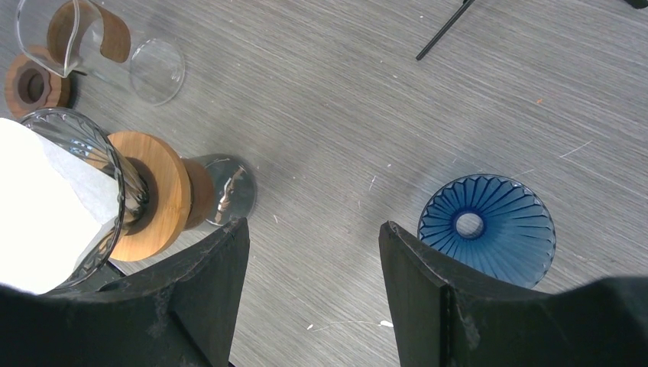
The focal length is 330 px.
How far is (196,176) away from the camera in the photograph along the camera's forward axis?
27.6 centimetres

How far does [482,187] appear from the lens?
25.7 cm

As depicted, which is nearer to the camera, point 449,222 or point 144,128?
point 449,222

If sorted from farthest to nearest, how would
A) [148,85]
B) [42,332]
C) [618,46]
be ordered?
1. [148,85]
2. [618,46]
3. [42,332]

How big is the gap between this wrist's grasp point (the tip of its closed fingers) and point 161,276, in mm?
76

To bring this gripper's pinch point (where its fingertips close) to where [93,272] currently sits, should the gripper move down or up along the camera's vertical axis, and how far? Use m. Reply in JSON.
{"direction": "down", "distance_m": 0.031}

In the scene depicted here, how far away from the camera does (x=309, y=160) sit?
0.363m

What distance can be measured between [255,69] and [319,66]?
0.076 m

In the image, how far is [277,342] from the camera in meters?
0.372

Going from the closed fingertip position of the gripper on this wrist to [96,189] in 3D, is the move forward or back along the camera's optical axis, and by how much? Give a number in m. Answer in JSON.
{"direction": "forward", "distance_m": 0.020}

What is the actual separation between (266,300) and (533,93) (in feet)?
1.135

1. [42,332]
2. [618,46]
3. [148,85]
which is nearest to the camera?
[42,332]

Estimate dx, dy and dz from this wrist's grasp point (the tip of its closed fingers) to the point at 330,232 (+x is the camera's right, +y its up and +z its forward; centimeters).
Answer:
(1.4, -3.0, 20.7)

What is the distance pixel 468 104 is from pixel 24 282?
0.356m

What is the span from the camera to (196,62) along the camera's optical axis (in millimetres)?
400

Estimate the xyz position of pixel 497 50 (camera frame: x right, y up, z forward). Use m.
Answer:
(0.171, 0.131, 0.314)

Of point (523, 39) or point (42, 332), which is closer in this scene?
point (42, 332)

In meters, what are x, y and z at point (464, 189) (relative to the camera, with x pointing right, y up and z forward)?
(0.115, -0.001, 0.261)

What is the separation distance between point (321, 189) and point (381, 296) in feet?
0.421

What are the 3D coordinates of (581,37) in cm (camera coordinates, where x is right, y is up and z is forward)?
(23.7, 13.6, 29.6)

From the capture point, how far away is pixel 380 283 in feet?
1.125

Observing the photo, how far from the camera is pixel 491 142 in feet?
1.036

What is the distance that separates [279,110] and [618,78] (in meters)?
0.321

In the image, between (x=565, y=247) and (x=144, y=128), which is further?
(x=144, y=128)

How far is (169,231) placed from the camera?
0.245m

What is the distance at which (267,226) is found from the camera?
1.232 ft

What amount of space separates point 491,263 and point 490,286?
230 mm
